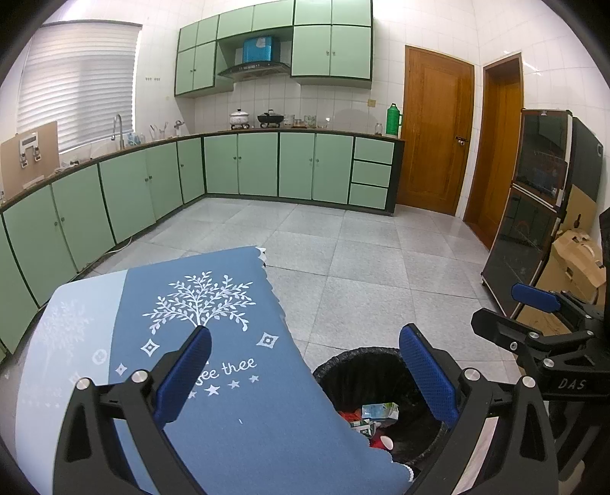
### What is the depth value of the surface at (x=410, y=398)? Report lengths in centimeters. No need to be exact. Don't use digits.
Fifty centimetres

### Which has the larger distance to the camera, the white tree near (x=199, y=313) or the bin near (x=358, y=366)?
The bin

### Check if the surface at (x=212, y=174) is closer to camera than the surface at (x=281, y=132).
No

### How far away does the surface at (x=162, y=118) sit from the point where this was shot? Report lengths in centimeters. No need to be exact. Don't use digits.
Two hundred one centimetres

